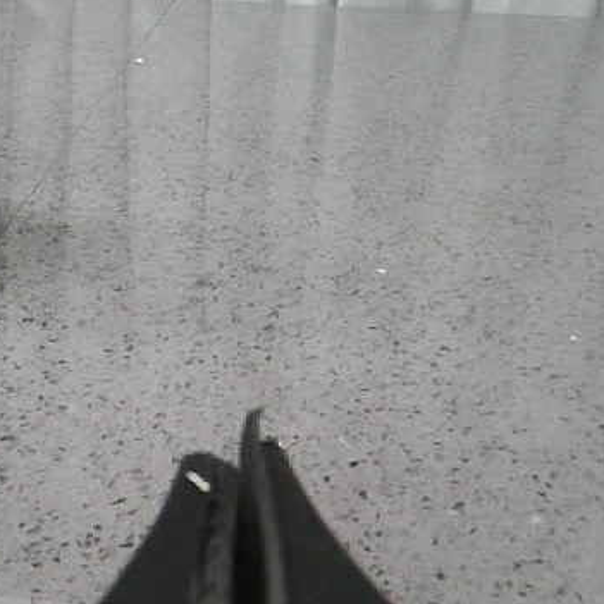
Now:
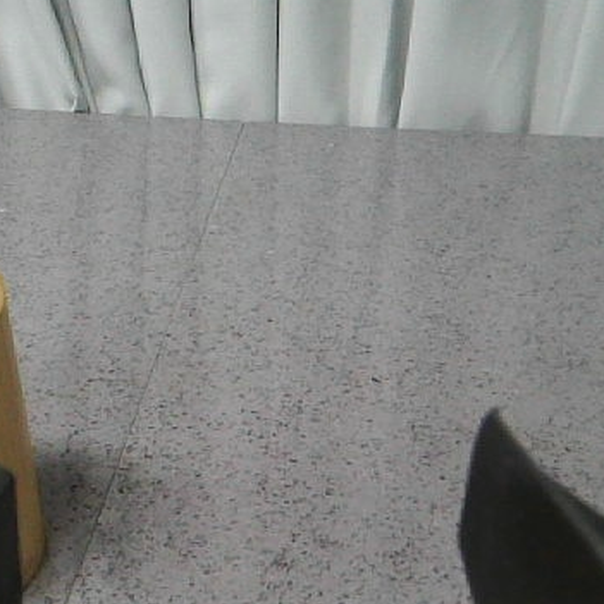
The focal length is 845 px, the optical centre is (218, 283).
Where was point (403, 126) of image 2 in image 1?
[343, 4]
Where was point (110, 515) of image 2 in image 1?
[5, 249]
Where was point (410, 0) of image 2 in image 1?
out of view
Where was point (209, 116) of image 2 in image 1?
out of view
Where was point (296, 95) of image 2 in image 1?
out of view
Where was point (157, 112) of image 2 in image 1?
out of view
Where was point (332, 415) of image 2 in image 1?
[268, 183]
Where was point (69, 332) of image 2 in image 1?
out of view
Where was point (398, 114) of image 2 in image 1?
out of view
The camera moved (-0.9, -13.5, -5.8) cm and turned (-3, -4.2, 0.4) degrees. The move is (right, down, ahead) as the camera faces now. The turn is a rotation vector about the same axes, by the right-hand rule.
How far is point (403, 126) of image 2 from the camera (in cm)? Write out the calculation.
Match in image 1: (343, 4)
Lens distortion: small
With the camera's turn undone = (343, 4) rotated by (3, 4.2, -0.4) degrees = (408, -51)
Disparity in y = -51 - 126 = -177 px
Pixels from centre = -51 - 283 = -334 px
Depth = (focal length * move down - pixels from centre * move ahead) / disparity = (845 * (-13.5) - (-334) * (-5.8)) / (-177) = (-11407.5 - 1937.2) / (-177) = -13344.7 / (-177) = 75.4 cm
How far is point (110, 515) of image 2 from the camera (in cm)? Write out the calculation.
Match in image 1: (5, 249)
Lens distortion: small
With the camera's turn undone = (5, 249) rotated by (3, 4.2, -0.4) degrees = (69, 207)
Disparity in y = 207 - 515 = -308 px
Pixels from centre = 207 - 283 = -76 px
Depth = (focal length * move down - pixels from centre * move ahead) / disparity = (845 * (-13.5) - (-76) * (-5.8)) / (-308) = (-11407.5 - 440.8) / (-308) = -11848.3 / (-308) = 38.5 cm
